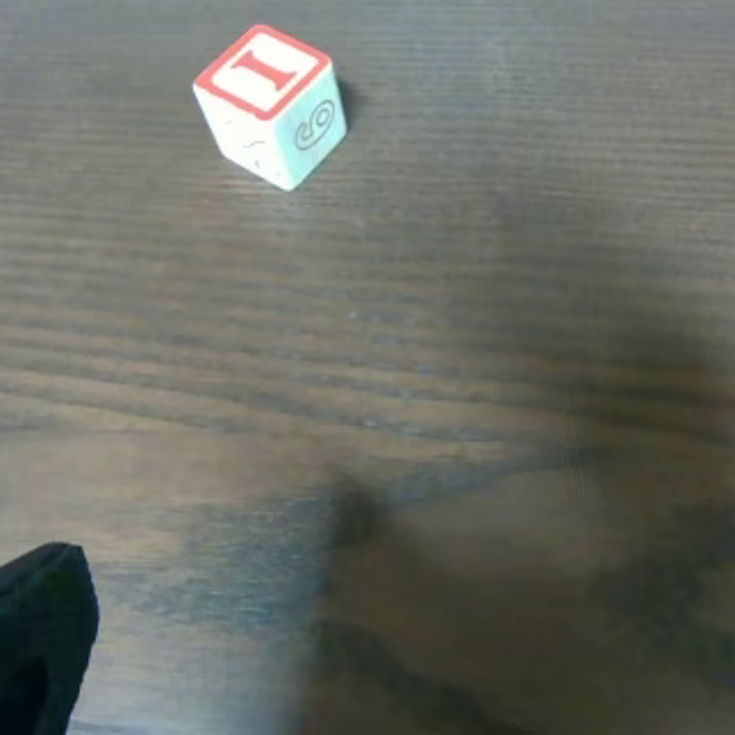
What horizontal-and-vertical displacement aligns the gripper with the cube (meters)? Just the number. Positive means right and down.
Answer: -0.042, -0.039
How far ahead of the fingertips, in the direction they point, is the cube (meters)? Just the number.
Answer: 0.141
